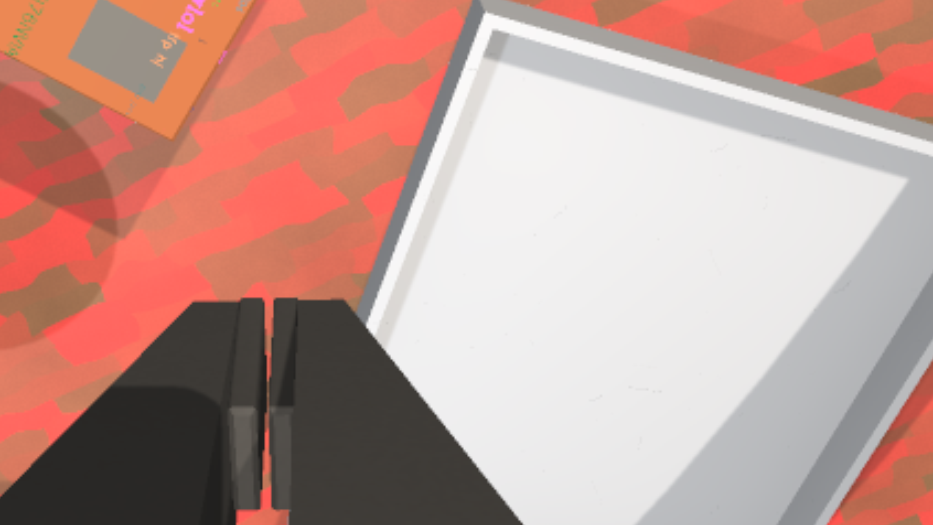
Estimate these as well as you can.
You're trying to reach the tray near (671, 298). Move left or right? right
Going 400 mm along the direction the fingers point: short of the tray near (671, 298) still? no
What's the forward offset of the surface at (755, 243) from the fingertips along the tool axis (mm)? 236
